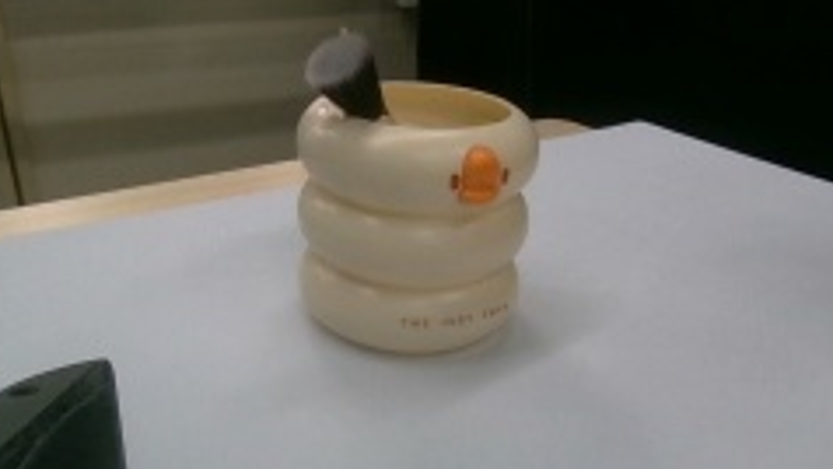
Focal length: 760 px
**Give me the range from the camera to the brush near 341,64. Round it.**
roughly 28 centimetres

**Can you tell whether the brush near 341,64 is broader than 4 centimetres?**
no

